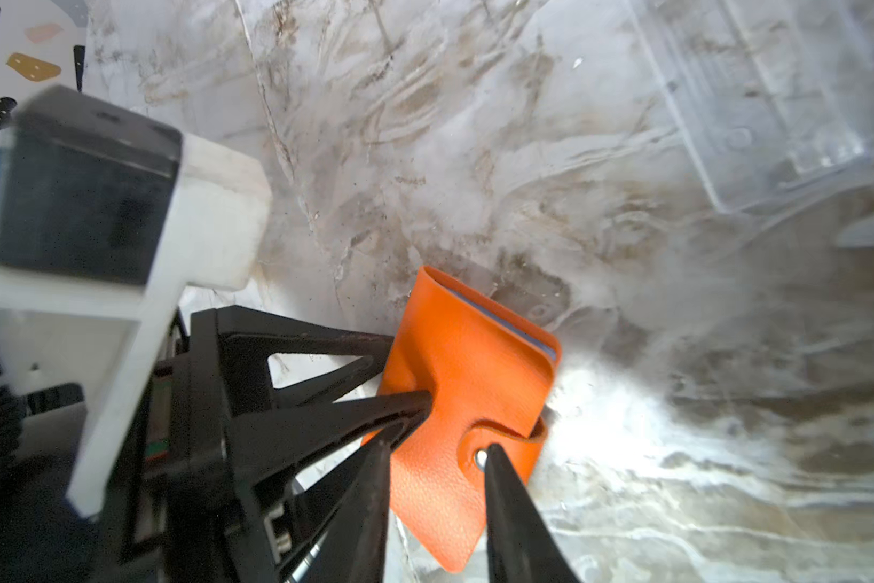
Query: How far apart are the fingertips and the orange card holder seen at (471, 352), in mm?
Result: 57 mm
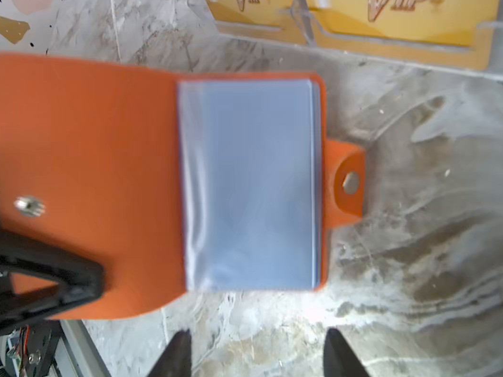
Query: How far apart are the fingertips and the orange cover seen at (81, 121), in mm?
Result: 96 mm
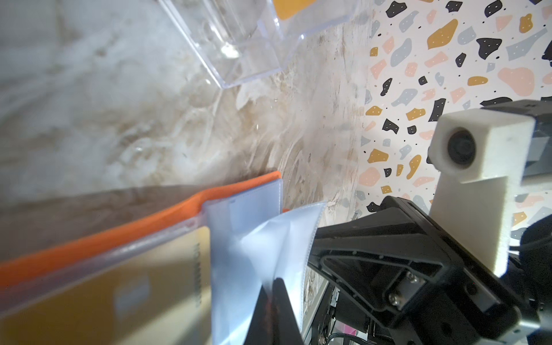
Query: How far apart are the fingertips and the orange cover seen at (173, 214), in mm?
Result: 57 mm
